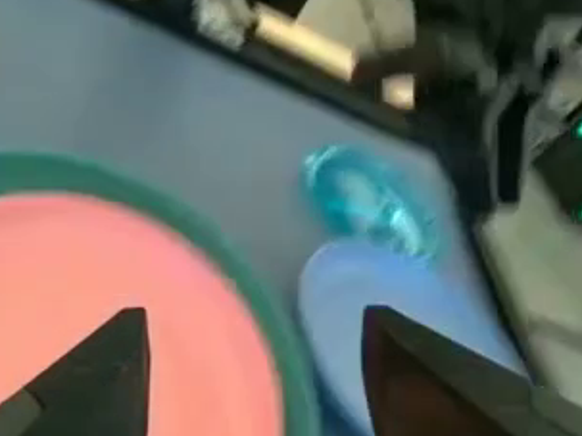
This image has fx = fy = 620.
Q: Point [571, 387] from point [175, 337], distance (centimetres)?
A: 234
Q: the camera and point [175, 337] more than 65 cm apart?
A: no
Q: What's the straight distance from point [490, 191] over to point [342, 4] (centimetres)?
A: 344
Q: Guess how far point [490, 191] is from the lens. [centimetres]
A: 36
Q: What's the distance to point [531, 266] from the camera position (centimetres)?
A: 284
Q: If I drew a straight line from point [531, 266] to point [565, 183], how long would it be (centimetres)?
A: 86
